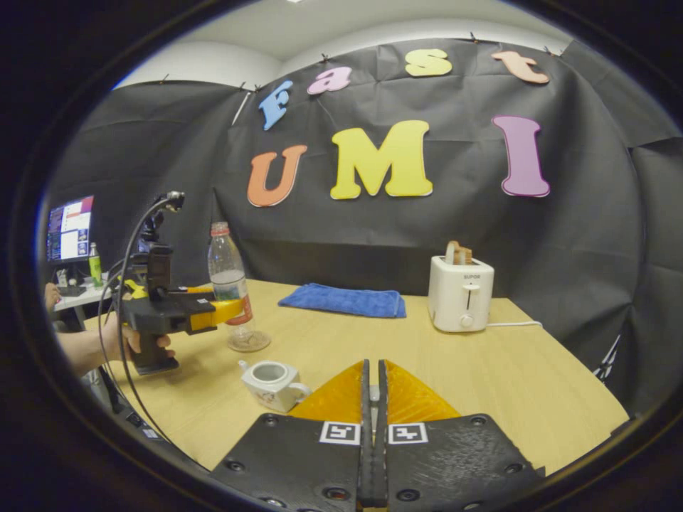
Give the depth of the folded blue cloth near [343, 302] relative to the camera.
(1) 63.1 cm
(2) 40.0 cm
1

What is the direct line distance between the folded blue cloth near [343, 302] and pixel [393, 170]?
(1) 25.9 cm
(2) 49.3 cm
2

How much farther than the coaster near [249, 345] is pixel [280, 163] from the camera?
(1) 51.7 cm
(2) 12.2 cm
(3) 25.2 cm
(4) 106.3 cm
1

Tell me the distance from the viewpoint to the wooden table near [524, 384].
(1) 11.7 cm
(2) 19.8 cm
2

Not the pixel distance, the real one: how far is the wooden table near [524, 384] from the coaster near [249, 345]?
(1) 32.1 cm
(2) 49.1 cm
2

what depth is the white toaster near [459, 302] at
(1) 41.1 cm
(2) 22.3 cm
1

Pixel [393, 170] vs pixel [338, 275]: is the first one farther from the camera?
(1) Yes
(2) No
2

